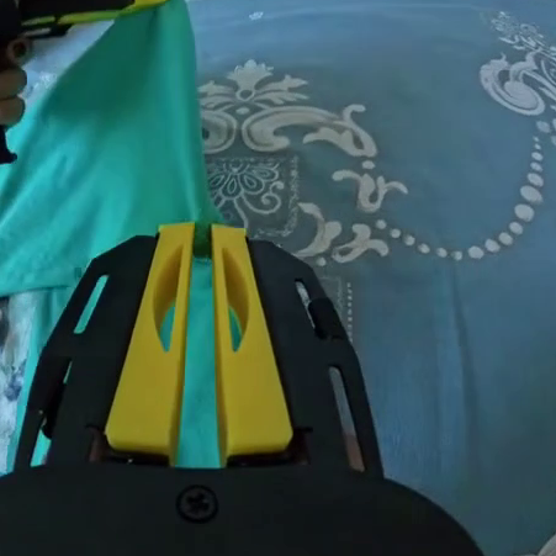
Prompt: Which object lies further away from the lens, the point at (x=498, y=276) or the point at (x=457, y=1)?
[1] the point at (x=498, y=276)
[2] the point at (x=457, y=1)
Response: [2]

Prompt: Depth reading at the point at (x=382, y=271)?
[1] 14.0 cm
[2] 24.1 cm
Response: [2]

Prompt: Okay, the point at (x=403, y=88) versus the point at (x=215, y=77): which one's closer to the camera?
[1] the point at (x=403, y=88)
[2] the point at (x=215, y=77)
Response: [1]

